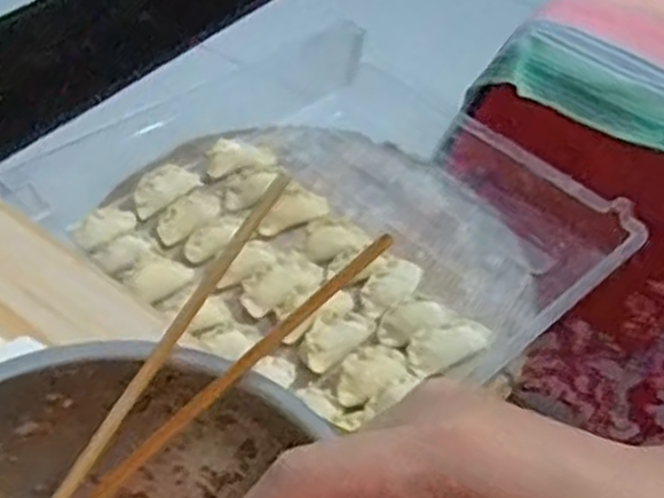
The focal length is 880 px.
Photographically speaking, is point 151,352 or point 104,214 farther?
point 104,214

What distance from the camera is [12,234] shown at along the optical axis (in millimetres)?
570

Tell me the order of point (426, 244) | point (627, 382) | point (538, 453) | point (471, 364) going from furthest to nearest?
point (627, 382), point (426, 244), point (471, 364), point (538, 453)

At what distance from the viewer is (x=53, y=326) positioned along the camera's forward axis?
51.7 centimetres

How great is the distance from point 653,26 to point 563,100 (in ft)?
0.393

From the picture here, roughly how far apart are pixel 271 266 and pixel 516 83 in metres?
0.347

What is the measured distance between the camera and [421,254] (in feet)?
2.389

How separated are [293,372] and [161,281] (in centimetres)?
12.3

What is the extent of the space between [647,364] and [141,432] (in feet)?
2.201

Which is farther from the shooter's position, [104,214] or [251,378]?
[104,214]

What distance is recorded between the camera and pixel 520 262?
739 millimetres

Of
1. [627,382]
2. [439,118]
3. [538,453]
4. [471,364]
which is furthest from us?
[627,382]

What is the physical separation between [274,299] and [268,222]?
0.329ft

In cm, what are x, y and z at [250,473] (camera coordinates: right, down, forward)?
(-4.1, 11.2, 44.0)

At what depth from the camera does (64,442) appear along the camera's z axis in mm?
428

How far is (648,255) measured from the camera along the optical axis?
2.883 ft

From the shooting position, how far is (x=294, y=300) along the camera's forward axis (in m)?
0.653

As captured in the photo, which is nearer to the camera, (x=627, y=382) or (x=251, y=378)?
(x=251, y=378)

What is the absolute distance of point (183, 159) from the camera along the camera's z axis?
75.6 centimetres

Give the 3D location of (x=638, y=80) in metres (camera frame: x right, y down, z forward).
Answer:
(0.292, -0.161, 0.844)

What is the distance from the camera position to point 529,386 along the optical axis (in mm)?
1068

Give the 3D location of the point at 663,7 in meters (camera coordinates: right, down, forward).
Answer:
(0.338, -0.247, 0.904)

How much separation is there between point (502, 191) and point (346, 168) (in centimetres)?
13.9
